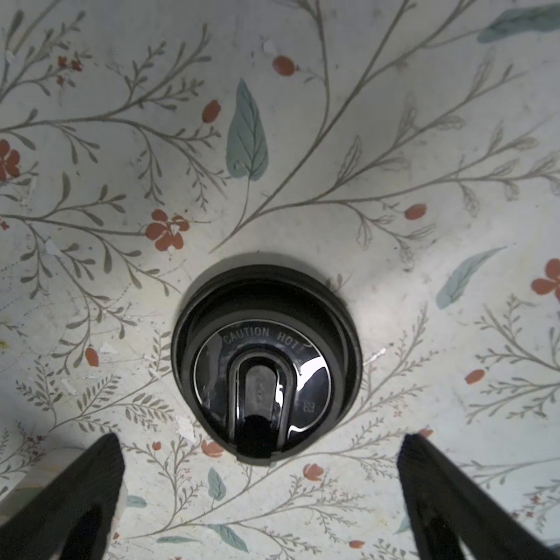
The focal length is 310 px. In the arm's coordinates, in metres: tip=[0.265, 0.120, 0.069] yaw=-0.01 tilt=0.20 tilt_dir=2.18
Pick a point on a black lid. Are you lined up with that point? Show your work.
Black lid: pixel (264, 363)
Going straight down, the gripper lands at: (279, 372)
Gap right in the image ≈ -0.006 m
Gap up in the image ≈ 0.003 m
Image right, in the arm's axes = (cos(yaw), sin(yaw)) = (cos(-0.01), sin(-0.01)) = (1.000, -0.010)
Image up, in the arm's axes = (-sin(yaw), cos(yaw)) = (0.010, 1.000)
Move = gap right × image right + gap up × image up = -0.006 × (1.000, -0.010) + 0.003 × (0.010, 1.000) = (-0.006, 0.003) m
Goal = tip + move = (0.265, 0.120) + (-0.006, 0.003) = (0.259, 0.123) m
Length of the move = √((-0.006)² + 0.003²) = 0.007 m
Lined up (within 0.02 m)? 0.007 < 0.02, so yes
